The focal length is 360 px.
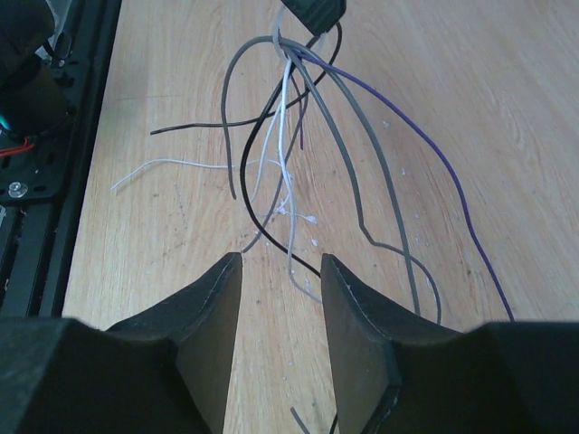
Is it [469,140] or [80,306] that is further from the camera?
[469,140]

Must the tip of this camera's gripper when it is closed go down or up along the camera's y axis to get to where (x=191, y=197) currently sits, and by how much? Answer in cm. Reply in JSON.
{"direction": "up", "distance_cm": 3.8}

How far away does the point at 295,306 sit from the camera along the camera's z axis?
285mm

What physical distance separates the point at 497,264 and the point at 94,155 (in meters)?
0.40

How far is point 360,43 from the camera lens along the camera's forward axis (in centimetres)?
47.4

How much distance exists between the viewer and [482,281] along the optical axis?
0.30 m

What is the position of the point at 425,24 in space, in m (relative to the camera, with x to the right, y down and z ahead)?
(0.192, -0.278, 0.503)

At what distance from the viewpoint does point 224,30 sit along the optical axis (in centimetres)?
47.8

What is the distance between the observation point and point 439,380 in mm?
37

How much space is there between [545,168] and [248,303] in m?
0.34

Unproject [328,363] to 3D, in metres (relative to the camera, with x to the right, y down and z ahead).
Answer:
(0.028, 0.107, 0.264)

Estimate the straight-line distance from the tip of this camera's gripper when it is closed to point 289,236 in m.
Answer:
0.17

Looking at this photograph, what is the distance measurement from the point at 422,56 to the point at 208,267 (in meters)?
0.39

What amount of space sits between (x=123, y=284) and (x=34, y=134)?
184mm

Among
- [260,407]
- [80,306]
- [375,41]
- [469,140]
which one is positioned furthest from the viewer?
[375,41]

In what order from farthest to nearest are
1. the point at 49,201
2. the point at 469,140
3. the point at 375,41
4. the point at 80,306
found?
the point at 375,41
the point at 469,140
the point at 49,201
the point at 80,306

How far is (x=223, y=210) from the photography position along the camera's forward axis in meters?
0.33

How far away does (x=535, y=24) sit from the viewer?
1.679 feet

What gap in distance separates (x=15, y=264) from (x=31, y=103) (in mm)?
147

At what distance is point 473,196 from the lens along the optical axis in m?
0.35

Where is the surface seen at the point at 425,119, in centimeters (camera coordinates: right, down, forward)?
(15.2, -11.3, 40.2)

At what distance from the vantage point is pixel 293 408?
9.76 inches

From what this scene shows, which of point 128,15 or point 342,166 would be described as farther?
point 128,15

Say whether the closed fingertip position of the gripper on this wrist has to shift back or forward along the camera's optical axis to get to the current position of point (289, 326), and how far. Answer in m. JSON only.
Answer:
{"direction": "forward", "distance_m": 0.128}

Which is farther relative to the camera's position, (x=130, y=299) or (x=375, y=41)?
(x=375, y=41)

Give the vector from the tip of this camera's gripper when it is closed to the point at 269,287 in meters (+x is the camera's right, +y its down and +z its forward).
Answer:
(-0.013, 0.039, 0.144)

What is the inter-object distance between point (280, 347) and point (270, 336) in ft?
0.04
